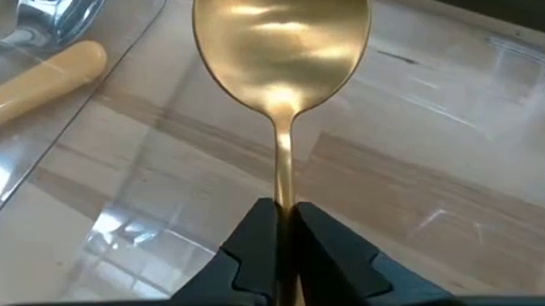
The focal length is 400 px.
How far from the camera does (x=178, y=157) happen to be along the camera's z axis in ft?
0.520

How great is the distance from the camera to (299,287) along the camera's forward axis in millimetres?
96

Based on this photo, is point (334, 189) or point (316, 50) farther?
point (334, 189)

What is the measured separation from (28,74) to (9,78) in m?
0.013

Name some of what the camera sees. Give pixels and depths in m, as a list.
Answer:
- gold spoon (282, 20): 0.114 m

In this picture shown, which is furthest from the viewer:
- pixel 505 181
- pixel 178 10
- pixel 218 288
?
pixel 178 10

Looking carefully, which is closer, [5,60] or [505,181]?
[505,181]

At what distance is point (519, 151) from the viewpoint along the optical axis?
5.65 inches

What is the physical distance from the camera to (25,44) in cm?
18.0

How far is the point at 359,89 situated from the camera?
156 millimetres

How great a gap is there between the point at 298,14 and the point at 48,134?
0.123 metres

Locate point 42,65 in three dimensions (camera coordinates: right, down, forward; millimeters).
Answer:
(-104, -39, 172)

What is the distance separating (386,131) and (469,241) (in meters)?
0.048

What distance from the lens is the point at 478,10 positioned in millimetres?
157

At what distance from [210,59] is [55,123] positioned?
0.321ft

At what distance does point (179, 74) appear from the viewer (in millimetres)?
168

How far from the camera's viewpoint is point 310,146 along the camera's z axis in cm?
15.3

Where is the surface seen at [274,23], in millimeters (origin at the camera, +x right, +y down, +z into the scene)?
(1, -37, 113)
